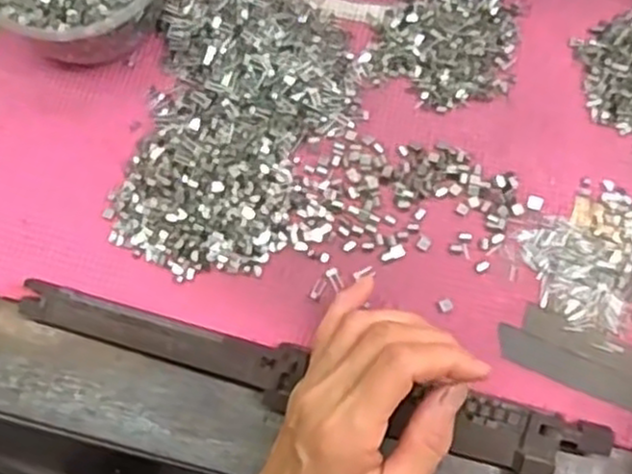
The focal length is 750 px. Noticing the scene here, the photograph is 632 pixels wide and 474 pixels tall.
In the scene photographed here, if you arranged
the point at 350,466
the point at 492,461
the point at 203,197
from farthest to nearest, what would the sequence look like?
1. the point at 203,197
2. the point at 492,461
3. the point at 350,466

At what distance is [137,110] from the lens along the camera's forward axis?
453 millimetres

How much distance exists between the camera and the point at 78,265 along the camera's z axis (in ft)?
1.371

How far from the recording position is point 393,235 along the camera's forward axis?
42.2 centimetres

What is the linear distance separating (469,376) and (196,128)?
0.214 meters

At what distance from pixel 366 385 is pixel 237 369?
0.292 feet

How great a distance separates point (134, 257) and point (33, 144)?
0.095 meters

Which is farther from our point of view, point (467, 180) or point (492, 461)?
point (467, 180)

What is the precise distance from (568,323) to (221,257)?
0.631ft

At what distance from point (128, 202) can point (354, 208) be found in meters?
0.128

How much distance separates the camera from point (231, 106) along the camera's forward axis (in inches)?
17.43

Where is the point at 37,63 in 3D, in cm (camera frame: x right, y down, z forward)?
(-17.1, -10.6, 46.2)

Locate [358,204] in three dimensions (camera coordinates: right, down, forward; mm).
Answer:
(24, -19, 429)

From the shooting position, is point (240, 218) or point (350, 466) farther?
point (240, 218)

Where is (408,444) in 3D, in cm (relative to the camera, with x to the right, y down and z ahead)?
(4.2, 9.4, 34.0)

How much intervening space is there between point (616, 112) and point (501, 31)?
8.5cm

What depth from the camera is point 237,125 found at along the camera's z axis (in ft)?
1.438

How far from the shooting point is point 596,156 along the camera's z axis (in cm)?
44.0

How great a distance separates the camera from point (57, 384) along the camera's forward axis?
40.7 centimetres

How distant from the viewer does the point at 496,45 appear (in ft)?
1.508

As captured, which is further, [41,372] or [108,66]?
[108,66]

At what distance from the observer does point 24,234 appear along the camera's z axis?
42.4 cm

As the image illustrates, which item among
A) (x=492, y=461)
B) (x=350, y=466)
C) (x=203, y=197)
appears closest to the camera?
(x=350, y=466)
